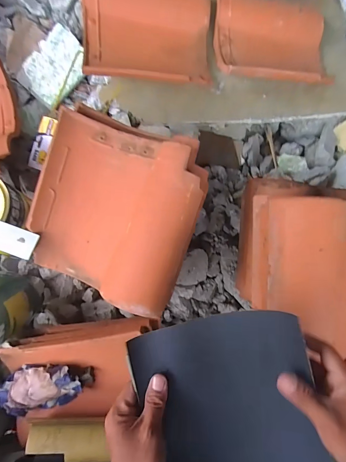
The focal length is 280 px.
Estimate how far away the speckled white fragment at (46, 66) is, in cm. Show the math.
Endpoints: (79, 41), (31, 93)
Actual span ≈ 19.6 cm
Span in the image = sqrt((79 - 31)^2 + (93 - 41)^2) = 71 px
Depth = focal length * actual span / span in the image = 280 * 19.6 / 71 = 77.3 cm
